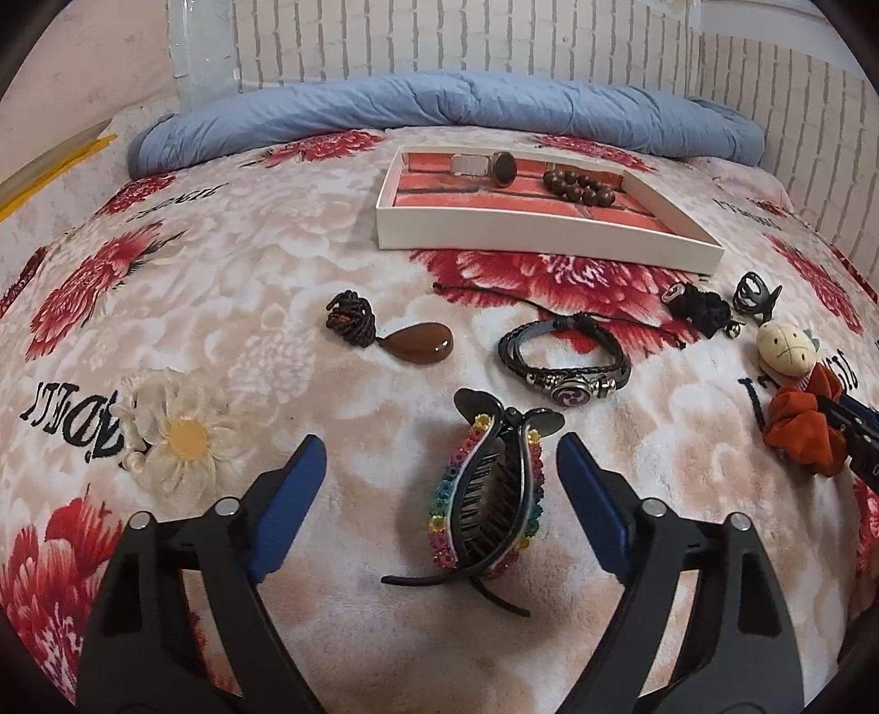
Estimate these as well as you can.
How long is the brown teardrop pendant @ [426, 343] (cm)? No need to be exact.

about 4 cm

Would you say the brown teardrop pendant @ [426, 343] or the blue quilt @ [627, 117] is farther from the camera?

the blue quilt

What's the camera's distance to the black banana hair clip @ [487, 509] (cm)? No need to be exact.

about 11 cm

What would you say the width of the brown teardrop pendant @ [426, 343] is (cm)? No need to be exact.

about 2 cm

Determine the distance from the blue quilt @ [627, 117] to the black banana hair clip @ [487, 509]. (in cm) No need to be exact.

about 97 cm

